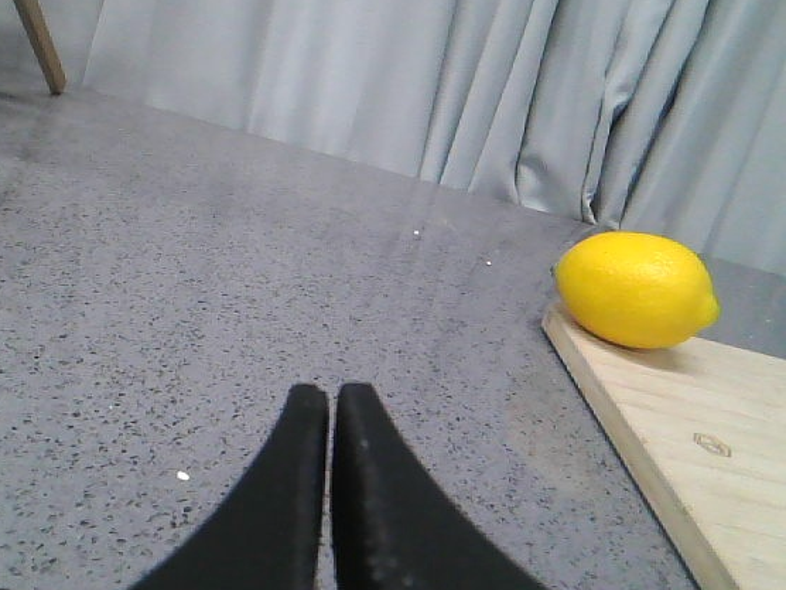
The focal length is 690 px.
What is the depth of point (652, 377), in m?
0.39
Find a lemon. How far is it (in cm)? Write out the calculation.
Position in the image: (636, 287)
Edges: (637, 232), (637, 347)
Apparent size = 347 - 232 = 115 px
Actual size ≈ 6.5 cm
Depth = focal length × actual size / apparent size = 690 × 6.5 / 115 = 39.0 cm
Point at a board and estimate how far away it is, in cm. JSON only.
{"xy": [690, 412], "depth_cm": 35.5}
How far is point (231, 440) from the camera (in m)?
0.27
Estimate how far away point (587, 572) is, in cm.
25.1
